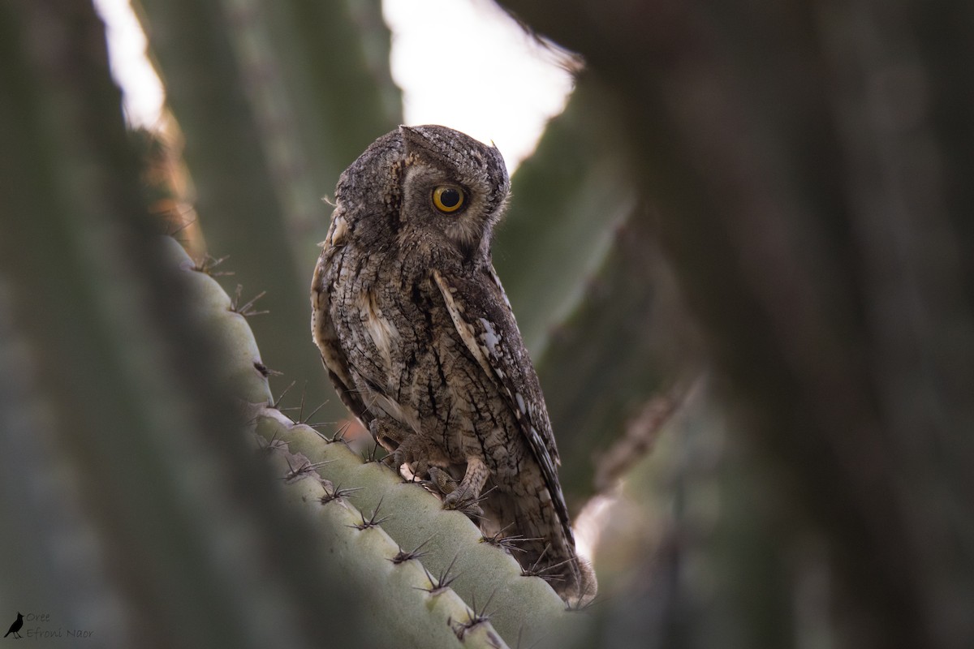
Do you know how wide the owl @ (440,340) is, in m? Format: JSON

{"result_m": 0.071}

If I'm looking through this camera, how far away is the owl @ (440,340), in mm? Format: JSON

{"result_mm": 489}

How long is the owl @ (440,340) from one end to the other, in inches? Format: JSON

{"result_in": 7.3}

